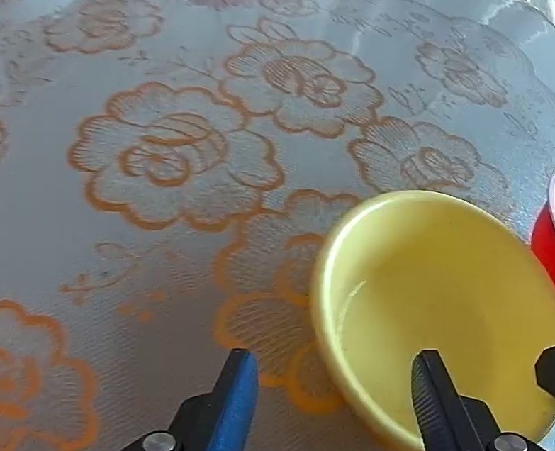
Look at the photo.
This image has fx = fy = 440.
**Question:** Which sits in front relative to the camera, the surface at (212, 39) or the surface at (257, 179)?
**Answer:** the surface at (257, 179)

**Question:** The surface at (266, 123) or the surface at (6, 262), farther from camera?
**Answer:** the surface at (266, 123)

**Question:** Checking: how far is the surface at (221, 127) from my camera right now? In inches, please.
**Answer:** about 9.6 in

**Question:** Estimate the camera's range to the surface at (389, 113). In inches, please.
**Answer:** about 11.2 in

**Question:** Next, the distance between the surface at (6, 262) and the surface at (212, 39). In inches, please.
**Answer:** about 8.2 in

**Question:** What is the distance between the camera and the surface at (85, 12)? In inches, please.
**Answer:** about 11.6 in

